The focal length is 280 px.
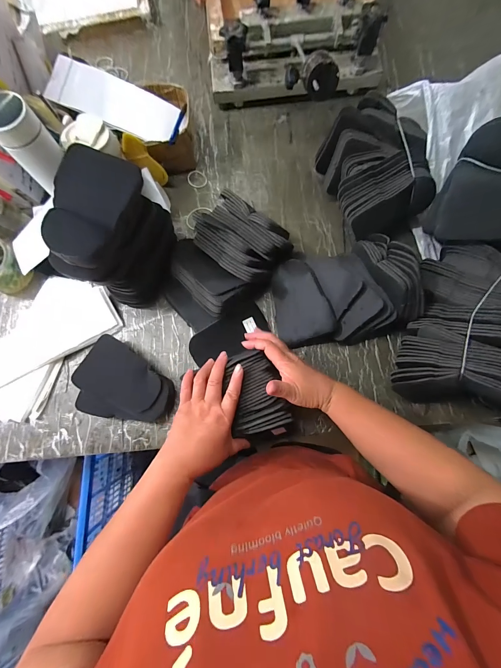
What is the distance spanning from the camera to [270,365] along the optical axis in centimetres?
41.1

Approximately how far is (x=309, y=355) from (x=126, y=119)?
570mm

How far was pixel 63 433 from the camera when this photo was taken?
49.3 centimetres

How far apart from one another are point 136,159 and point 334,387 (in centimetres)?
53.5

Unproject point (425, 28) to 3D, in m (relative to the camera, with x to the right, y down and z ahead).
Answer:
(0.395, -0.687, 0.624)

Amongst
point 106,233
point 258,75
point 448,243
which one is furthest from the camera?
point 258,75

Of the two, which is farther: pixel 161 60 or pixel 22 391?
pixel 161 60

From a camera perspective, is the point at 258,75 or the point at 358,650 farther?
the point at 258,75

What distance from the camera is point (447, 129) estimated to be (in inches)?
19.22

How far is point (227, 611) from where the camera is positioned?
7.30 inches

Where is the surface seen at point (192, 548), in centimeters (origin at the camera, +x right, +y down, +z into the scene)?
(-4.8, 17.8, 23.0)

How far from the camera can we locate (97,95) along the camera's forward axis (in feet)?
1.697

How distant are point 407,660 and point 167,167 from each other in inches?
28.01

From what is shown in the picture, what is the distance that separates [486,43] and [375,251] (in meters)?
0.600

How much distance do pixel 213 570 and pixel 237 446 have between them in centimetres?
20.9

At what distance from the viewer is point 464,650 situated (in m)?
0.146

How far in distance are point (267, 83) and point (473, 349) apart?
644 millimetres

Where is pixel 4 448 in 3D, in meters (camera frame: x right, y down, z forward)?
(-0.433, 0.201, 0.488)

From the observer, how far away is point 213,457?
0.372 meters

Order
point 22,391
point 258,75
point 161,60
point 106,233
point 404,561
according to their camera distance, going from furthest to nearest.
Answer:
point 161,60 → point 258,75 → point 22,391 → point 106,233 → point 404,561

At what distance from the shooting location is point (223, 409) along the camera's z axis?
15.33 inches

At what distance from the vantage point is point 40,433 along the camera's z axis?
0.493 meters
